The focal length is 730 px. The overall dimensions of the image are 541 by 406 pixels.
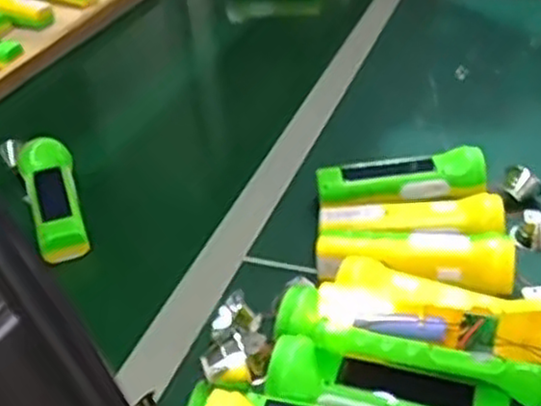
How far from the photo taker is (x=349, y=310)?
509 millimetres

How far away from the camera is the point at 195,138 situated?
1733 mm

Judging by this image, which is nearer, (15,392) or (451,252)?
(15,392)

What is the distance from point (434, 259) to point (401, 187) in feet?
0.418

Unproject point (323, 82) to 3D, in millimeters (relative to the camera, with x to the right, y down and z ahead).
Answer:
(75, -169, 1026)

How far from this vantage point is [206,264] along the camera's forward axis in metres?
0.671

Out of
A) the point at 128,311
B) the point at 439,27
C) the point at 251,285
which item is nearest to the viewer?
the point at 251,285

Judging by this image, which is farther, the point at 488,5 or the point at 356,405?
the point at 488,5

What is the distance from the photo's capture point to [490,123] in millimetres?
860

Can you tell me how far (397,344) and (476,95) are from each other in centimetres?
53.7

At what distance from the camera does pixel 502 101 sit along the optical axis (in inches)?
35.47

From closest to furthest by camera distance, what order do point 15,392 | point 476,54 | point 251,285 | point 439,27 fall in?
point 15,392 < point 251,285 < point 476,54 < point 439,27

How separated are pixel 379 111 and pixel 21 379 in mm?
814

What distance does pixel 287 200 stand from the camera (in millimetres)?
743

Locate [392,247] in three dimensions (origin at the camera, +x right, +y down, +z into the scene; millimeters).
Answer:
(102, 37, 606)

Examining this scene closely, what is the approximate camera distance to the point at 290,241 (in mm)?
688

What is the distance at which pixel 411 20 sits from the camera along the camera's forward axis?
1.139 metres

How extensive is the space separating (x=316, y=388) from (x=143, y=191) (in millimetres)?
1292

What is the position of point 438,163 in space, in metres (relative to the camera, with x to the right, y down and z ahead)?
(0.164, -0.039, 0.706)

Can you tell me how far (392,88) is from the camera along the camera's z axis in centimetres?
95.8

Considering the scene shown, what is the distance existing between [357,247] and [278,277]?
0.081m

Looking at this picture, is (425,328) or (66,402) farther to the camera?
(425,328)

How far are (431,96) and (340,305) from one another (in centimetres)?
49.5
